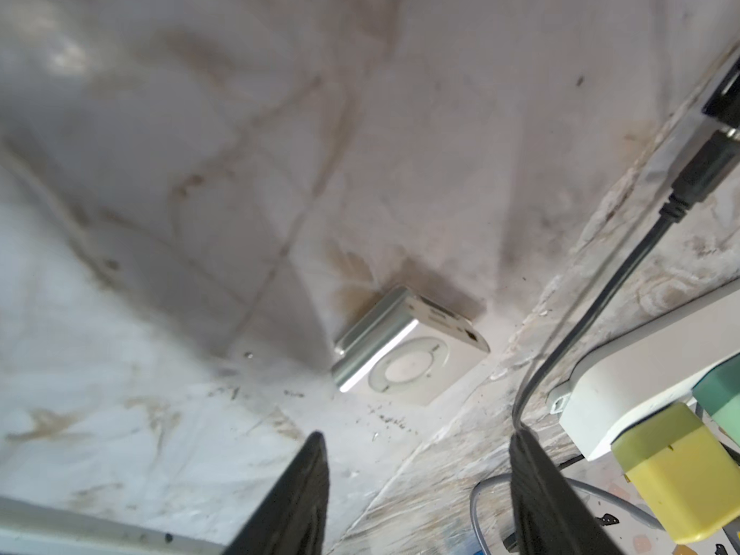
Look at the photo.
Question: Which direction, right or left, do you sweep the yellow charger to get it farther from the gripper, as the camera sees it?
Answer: right

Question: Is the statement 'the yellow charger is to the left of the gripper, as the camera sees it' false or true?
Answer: false

